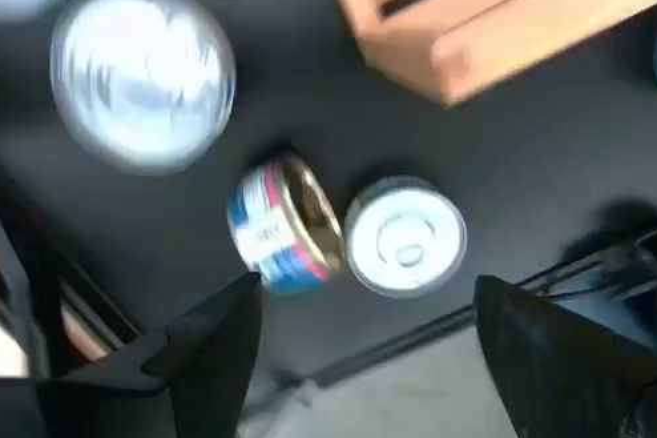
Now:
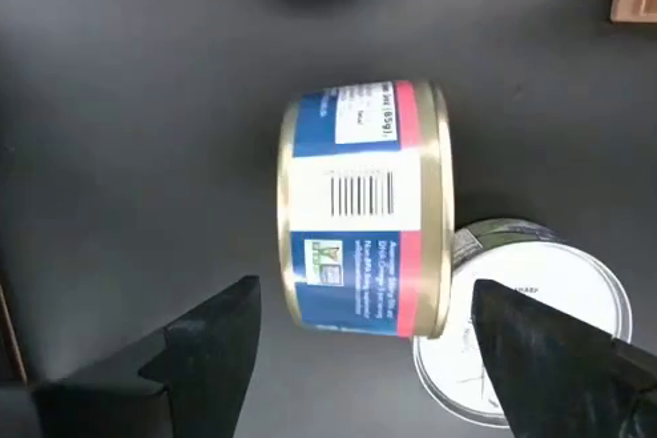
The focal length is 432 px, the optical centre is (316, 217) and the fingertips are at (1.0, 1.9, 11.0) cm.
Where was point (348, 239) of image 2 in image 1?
[273, 255]
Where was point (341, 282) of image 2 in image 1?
[282, 273]
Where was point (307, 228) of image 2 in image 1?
[255, 257]
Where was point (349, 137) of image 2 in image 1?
[252, 211]
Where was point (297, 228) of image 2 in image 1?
[251, 258]
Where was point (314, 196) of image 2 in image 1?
[250, 242]
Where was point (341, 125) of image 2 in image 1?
[247, 206]
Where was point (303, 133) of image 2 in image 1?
[234, 214]
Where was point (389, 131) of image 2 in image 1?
[266, 201]
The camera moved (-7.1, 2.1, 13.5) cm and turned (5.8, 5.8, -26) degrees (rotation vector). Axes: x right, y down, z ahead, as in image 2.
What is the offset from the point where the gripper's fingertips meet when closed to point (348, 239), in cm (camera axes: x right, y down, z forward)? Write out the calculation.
Same point in image 1: (273, 255)
Lens distortion: small
Without the rotation = (273, 255) rotated by (-5.8, -5.8, 26) degrees = (206, 266)
Parallax in x = 206 - 348 = -142 px
Pixels from centre = 206 - 316 = -110 px
Depth = (focal length * move right - pixels from centre * move ahead) / parallax = (432 * (-7.1) - (-110) * 13.5) / (-142) = (-3067.2 - (-1485)) / (-142) = -1582.2 / (-142) = 11.1 cm
Right of the camera = (x - centre x) * depth / focal length = (348 - 316) * 11.1 / 432 = 0.8 cm
Down from the camera = (y - centre y) * depth / focal length = (239 - 217) * 11.1 / 432 = 0.6 cm
Offset = (right, down, depth) - fingertips = (0.8, 0.6, 11.1) - (1.0, 1.9, 11.0) = (-0.2, -1.3, 0.1) cm
Between the fingers? maybe
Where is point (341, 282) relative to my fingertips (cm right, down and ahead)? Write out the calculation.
Same point in image 1: (282, 273)
Lens distortion: small
Without the rotation = (282, 273) rotated by (-5.8, -5.8, 26) degrees = (206, 287)
Parallax in x = 206 - 341 = -135 px
Pixels from centre = 206 - 316 = -110 px
Depth = (focal length * move right - pixels from centre * move ahead) / parallax = (432 * (-7.1) - (-110) * 13.5) / (-135) = (-3067.2 - (-1485)) / (-135) = -1582.2 / (-135) = 11.7 cm
Right of the camera = (x - centre x) * depth / focal length = (341 - 316) * 11.7 / 432 = 0.7 cm
Down from the camera = (y - centre y) * depth / focal length = (282 - 217) * 11.7 / 432 = 1.8 cm
Offset = (right, down, depth) - fingertips = (0.7, 1.8, 11.7) - (1.0, 1.9, 11.0) = (-0.3, -0.1, 0.7) cm
Between the fingers? maybe
